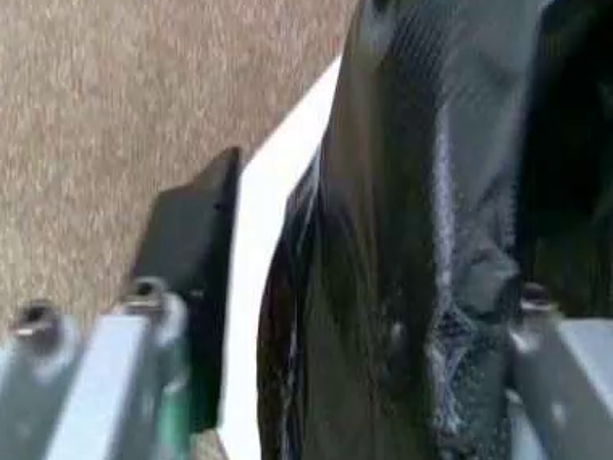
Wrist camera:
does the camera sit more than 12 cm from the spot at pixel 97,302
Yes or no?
Yes
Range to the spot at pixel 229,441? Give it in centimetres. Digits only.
30.5
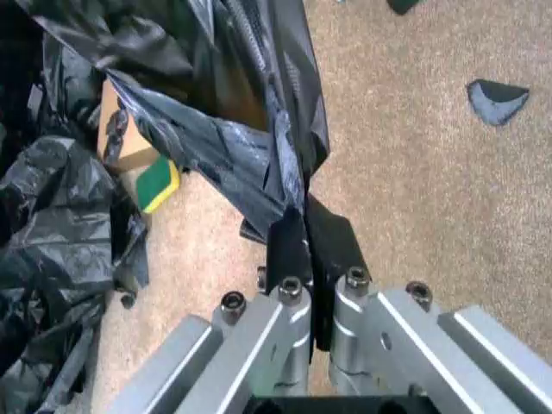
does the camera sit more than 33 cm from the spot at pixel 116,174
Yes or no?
Yes
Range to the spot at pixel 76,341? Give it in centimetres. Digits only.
62.4
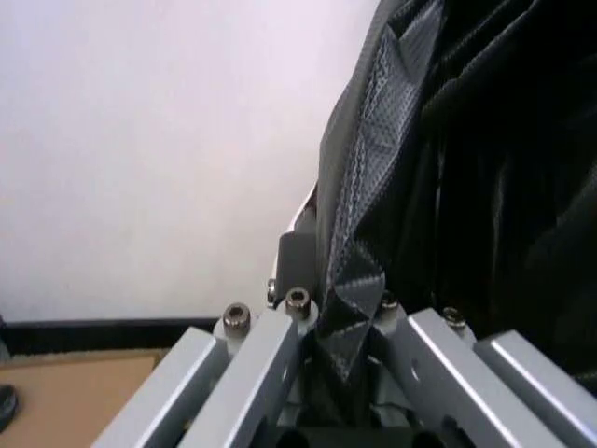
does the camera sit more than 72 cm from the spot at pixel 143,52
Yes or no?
No
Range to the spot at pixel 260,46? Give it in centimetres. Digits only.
34.6
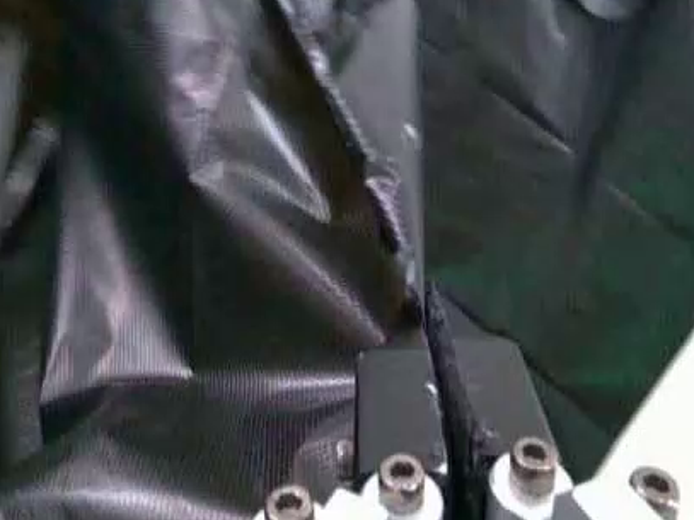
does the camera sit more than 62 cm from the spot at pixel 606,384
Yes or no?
No
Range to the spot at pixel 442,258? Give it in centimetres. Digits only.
40.3
